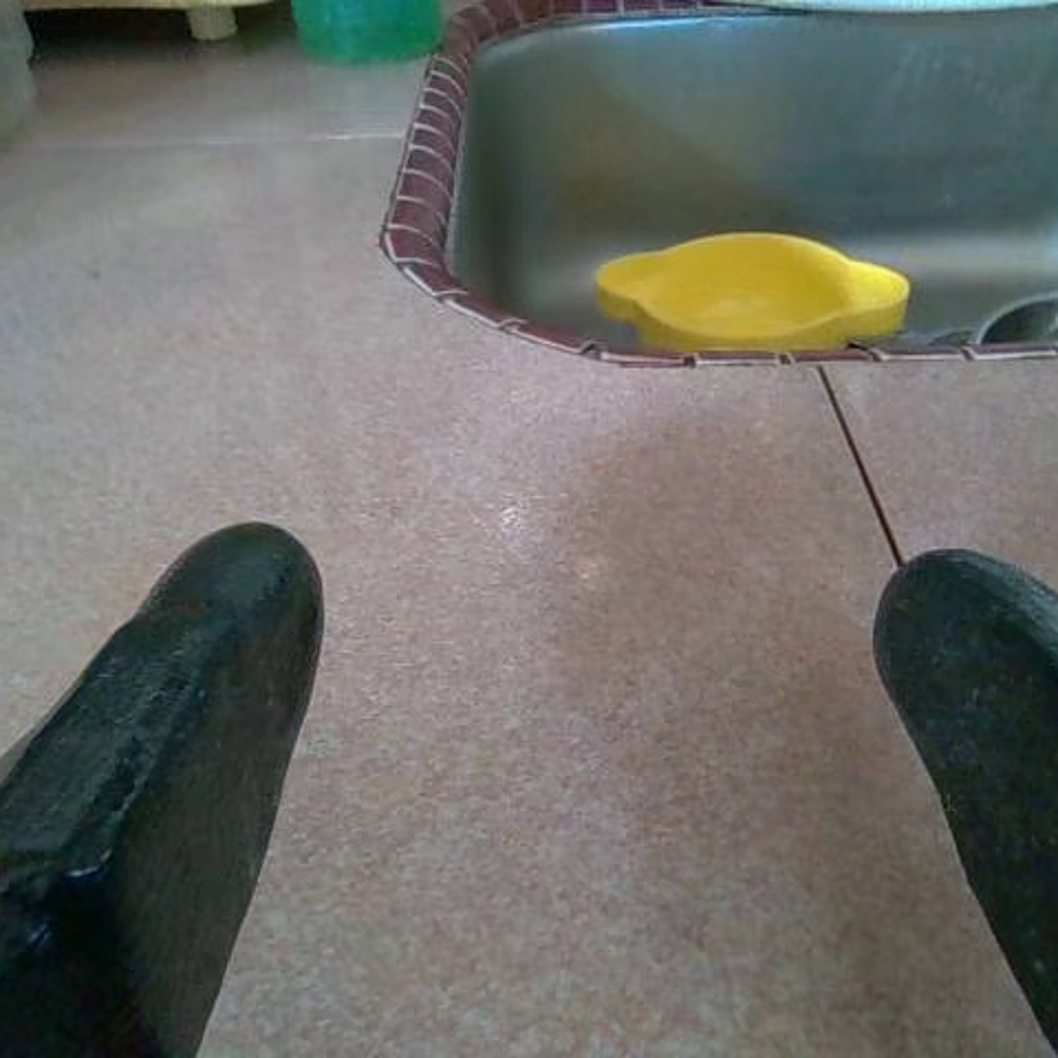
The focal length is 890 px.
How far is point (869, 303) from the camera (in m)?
0.401
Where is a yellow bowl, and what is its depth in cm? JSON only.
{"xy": [765, 292], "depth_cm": 42.7}
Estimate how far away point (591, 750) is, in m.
0.124
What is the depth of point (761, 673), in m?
0.133
